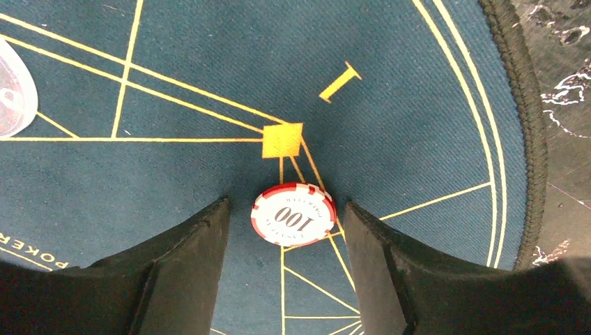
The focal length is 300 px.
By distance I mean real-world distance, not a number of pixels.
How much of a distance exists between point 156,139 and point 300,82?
6.4cm

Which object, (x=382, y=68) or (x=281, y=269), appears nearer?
(x=382, y=68)

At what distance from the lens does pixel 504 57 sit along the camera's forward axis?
0.105 m

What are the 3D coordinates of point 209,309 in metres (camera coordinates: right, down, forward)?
(-0.030, 0.052, 0.112)

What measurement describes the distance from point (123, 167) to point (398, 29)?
12.5 centimetres

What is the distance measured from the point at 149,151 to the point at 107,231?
6.2cm

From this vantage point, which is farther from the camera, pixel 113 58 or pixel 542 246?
pixel 542 246

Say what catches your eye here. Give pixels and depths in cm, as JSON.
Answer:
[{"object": "dark-blue mat", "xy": [174, 70], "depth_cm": 10.8}, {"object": "pale disc", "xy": [14, 91], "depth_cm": 11.0}]

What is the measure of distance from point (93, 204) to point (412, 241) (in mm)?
145

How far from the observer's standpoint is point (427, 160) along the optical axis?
13.2cm

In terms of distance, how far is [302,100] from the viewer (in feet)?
0.378

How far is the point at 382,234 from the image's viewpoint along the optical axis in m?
0.098

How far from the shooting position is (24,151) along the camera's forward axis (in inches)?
5.06

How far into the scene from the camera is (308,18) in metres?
0.098

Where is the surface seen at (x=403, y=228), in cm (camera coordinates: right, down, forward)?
(6.0, 3.1, 15.8)

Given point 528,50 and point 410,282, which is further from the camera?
point 528,50

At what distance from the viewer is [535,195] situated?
0.144 metres

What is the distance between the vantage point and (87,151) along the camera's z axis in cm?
12.9
